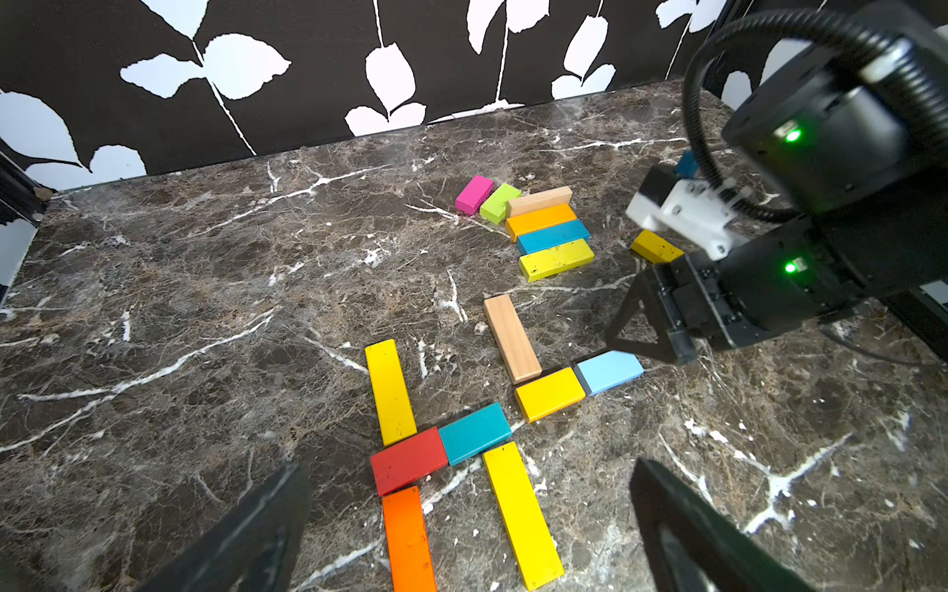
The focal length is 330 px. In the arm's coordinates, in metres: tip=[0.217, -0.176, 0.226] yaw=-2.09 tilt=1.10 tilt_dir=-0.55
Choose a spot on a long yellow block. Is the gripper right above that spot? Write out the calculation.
Long yellow block: at (389, 391)
Where the gripper would land: (453, 521)
Error right in the image ≈ -0.062 m
Error up in the image ≈ 0.095 m
Image right, in the arm's axes = (cos(yaw), sin(yaw)) = (cos(-2.09), sin(-2.09)) = (-0.496, -0.868)
Image up, in the arm's axes = (-sin(yaw), cos(yaw)) = (0.868, -0.496)
Move = error right × image right + error up × image up = -0.062 × (-0.496, -0.868) + 0.095 × (0.868, -0.496) = (0.113, 0.007) m
Target = tip + move = (0.217, -0.176) + (0.113, 0.007) = (0.330, -0.169) m
Distance to move = √(0.113² + 0.007²) = 0.113 m
Lined up (within 0.02 m)? 0.113 ≥ 0.02, so no
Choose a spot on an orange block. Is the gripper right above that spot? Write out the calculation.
Orange block: at (409, 538)
Where the gripper would land: (453, 521)
Error right in the image ≈ -0.033 m
Error up in the image ≈ -0.011 m
Image right, in the arm's axes = (cos(yaw), sin(yaw)) = (cos(-2.09), sin(-2.09)) = (-0.496, -0.868)
Image up, in the arm's axes = (-sin(yaw), cos(yaw)) = (0.868, -0.496)
Move = error right × image right + error up × image up = -0.033 × (-0.496, -0.868) + (-0.011) × (0.868, -0.496) = (0.007, 0.034) m
Target = tip + move = (0.217, -0.176) + (0.007, 0.034) = (0.224, -0.142) m
Distance to move = √(0.007² + 0.034²) = 0.035 m
Lined up (within 0.02 m)? 0.035 ≥ 0.02, so no
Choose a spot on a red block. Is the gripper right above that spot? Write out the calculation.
Red block: at (409, 458)
Where the gripper would land: (453, 521)
Error right in the image ≈ -0.038 m
Error up in the image ≈ 0.040 m
Image right, in the arm's axes = (cos(yaw), sin(yaw)) = (cos(-2.09), sin(-2.09)) = (-0.496, -0.868)
Image up, in the arm's axes = (-sin(yaw), cos(yaw)) = (0.868, -0.496)
Move = error right × image right + error up × image up = -0.038 × (-0.496, -0.868) + 0.040 × (0.868, -0.496) = (0.054, 0.013) m
Target = tip + move = (0.217, -0.176) + (0.054, 0.013) = (0.271, -0.163) m
Distance to move = √(0.054² + 0.013²) = 0.056 m
Lined up (within 0.02 m)? 0.056 ≥ 0.02, so no
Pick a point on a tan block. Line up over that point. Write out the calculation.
Tan block: at (510, 335)
Where the gripper would land: (453, 521)
Error right in the image ≈ 0.056 m
Error up in the image ≈ 0.150 m
Image right, in the arm's axes = (cos(yaw), sin(yaw)) = (cos(-2.09), sin(-2.09)) = (-0.496, -0.868)
Image up, in the arm's axes = (-sin(yaw), cos(yaw)) = (0.868, -0.496)
Move = error right × image right + error up × image up = 0.056 × (-0.496, -0.868) + 0.150 × (0.868, -0.496) = (0.102, -0.123) m
Target = tip + move = (0.217, -0.176) + (0.102, -0.123) = (0.319, -0.299) m
Distance to move = √(0.102² + (-0.123)²) = 0.160 m
Lined up before moving (within 0.02 m)? 0.160 ≥ 0.02, so no
